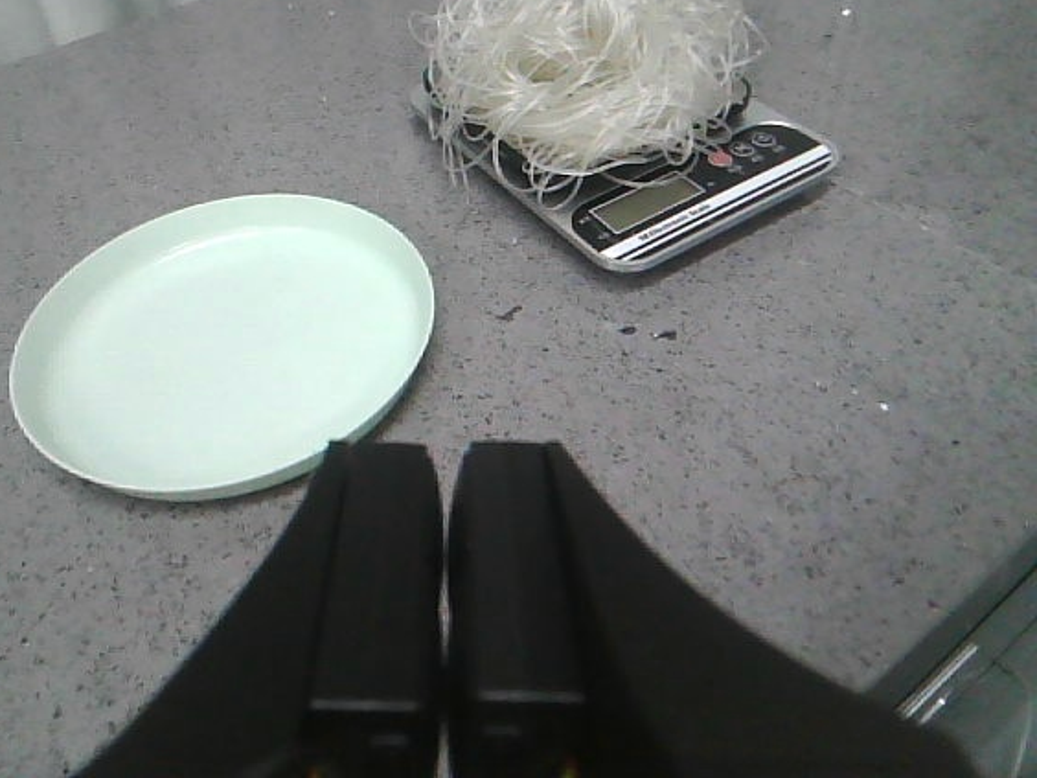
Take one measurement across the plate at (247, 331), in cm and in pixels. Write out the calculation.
Actual span ≈ 18.2 cm
Edge pixels: (16, 417), (430, 279)
Span in the image = sqrt((430 - 16)^2 + (417 - 279)^2) = 436 px
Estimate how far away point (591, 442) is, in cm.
35.6
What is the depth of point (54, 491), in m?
0.363
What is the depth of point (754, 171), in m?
0.446
